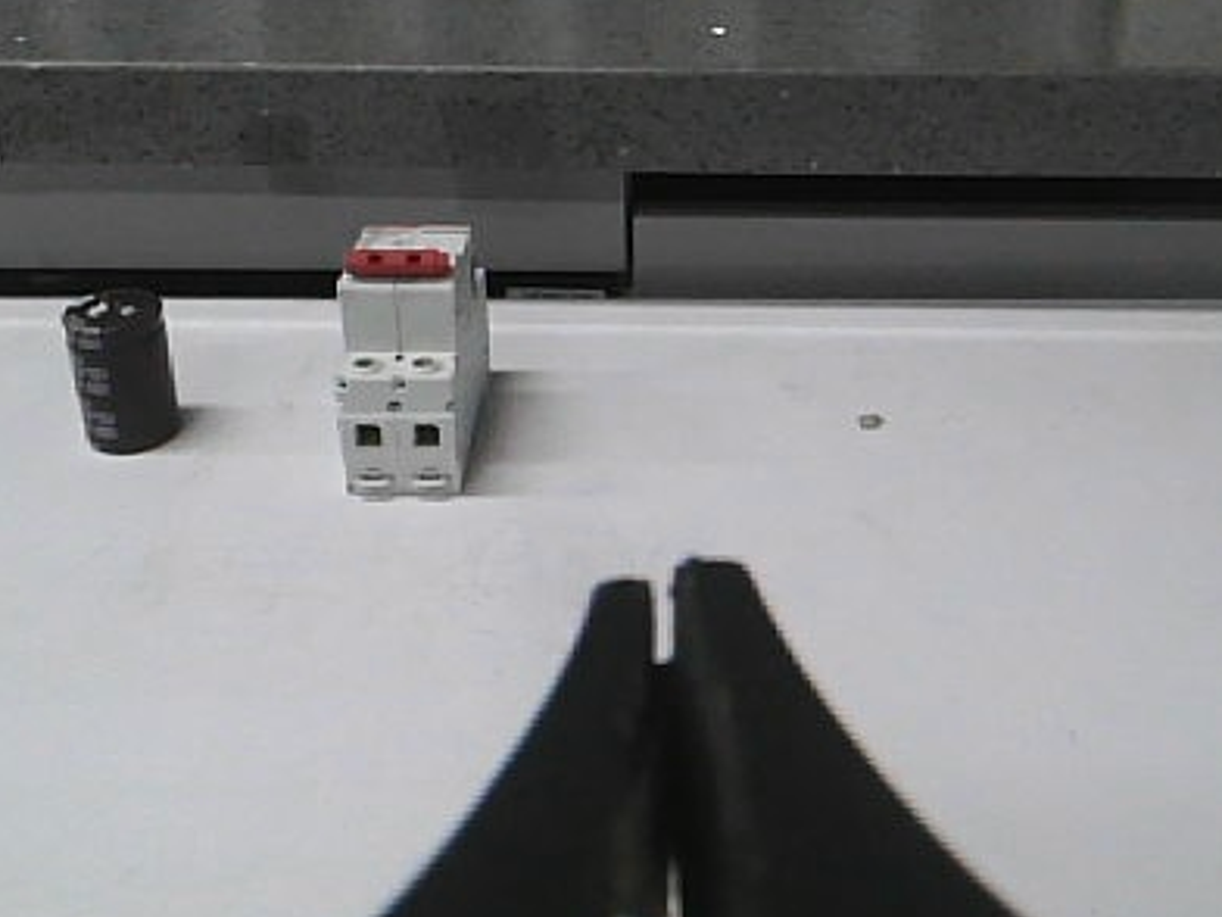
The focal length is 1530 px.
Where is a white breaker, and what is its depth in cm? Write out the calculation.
Position in the image: (416, 382)
Edge pixels: (413, 226), (413, 494)
Size in the image = 494 − 226 = 268 px
Actual size ≈ 8.3 cm
Distance from the camera = focal length × actual size ÷ size in the image = 1530 × 8.3 ÷ 268 = 47.4 cm
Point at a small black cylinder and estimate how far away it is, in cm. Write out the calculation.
Position in the image: (123, 372)
Edge pixels: (108, 287), (136, 453)
Size in the image = √((136 − 108)² + (453 − 287)²) = 168 px
Actual size ≈ 5.4 cm
Distance from the camera = focal length × actual size ÷ size in the image = 1530 × 5.4 ÷ 168 = 49.2 cm
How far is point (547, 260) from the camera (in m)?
0.584
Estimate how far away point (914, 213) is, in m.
0.575
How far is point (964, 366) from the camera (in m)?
0.545
